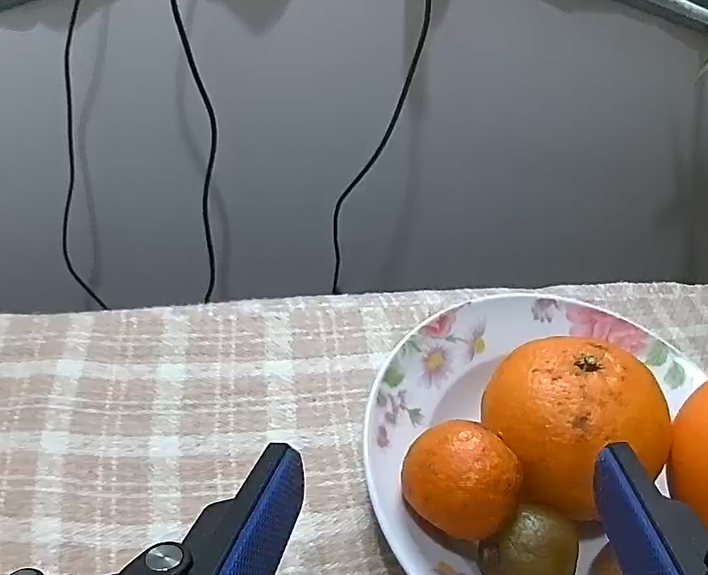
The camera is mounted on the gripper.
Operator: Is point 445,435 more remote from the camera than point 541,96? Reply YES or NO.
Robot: NO.
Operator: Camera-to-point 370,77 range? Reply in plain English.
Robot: Maybe 37.4cm.
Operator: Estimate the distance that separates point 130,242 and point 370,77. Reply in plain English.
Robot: Somewhere around 23.9cm.
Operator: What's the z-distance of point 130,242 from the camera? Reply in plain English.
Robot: I'd say 42.5cm.
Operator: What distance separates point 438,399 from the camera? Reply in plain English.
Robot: Estimated at 20.2cm.
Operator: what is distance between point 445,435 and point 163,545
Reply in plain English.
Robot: Estimated: 9.3cm.
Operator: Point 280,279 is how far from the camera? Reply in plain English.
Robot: Roughly 48.3cm from the viewpoint.
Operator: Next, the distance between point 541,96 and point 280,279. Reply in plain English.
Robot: The distance is about 28.1cm.
